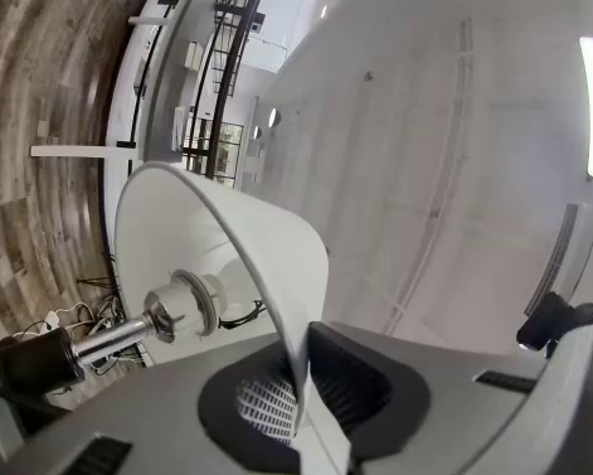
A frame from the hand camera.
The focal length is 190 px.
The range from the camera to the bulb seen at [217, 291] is 14 cm.
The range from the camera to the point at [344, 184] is 316 cm.
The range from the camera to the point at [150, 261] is 14 cm.
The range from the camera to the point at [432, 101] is 176 cm.
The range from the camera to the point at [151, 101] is 59 cm.
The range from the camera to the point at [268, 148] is 525 cm.
